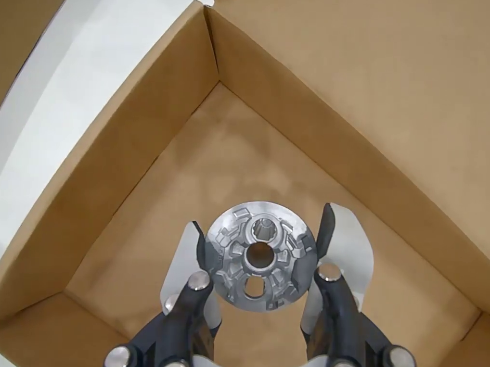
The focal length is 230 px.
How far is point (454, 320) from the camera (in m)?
0.208
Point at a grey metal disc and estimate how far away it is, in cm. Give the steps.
Pixel: (261, 262)
Endpoints: (261, 201), (261, 311)
Size in the image = 311 - 201 = 110 px
True size: about 5.3 cm
Distance from the camera = focal length * true size / size in the image = 230 * 5.3 / 110 = 11.1 cm
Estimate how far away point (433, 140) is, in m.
0.120
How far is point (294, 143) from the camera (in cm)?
17.6
